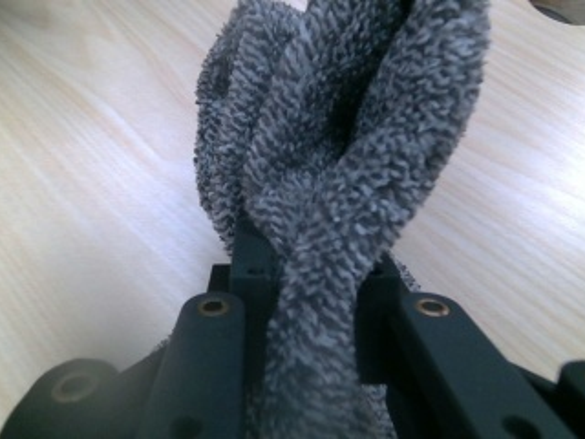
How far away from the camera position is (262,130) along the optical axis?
3.38 inches

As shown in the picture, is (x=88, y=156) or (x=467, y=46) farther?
(x=88, y=156)

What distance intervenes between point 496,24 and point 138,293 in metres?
0.263

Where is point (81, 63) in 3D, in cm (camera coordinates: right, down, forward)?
(-10.8, -8.0, 19.3)

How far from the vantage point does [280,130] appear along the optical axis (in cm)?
8.4

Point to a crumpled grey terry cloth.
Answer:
(333, 154)

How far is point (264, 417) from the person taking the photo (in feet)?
0.233

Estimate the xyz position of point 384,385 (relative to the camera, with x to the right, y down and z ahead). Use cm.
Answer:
(1.7, 3.2, 7.7)

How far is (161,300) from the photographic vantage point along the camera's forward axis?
0.466 feet

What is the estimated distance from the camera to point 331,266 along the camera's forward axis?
73mm

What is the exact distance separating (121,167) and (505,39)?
237 mm

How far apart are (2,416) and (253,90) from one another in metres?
0.125

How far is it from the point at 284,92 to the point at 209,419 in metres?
0.061

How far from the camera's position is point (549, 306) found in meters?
0.166

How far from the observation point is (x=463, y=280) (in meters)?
0.165

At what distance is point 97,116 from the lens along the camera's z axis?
7.04 inches

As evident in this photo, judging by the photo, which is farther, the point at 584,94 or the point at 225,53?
the point at 584,94

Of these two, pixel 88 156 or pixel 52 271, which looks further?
pixel 88 156
